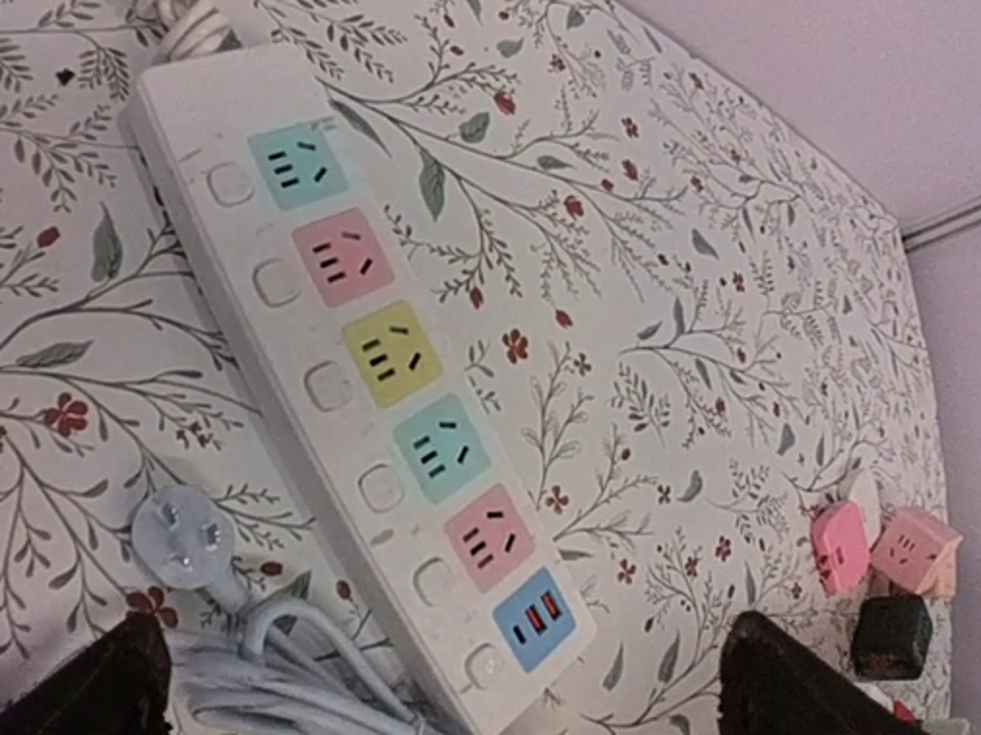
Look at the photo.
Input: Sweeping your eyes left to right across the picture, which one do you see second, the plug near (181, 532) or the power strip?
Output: the power strip
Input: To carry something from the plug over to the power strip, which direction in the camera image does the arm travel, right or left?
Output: right
